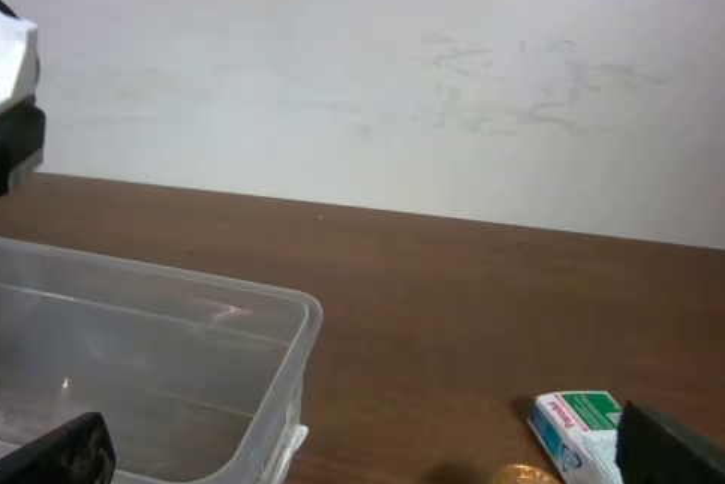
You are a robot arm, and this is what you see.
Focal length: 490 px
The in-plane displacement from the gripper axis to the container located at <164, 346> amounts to 11.6 cm left and 10.6 cm down.
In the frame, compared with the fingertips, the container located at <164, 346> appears higher.
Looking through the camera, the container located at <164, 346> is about 30.7 cm away.
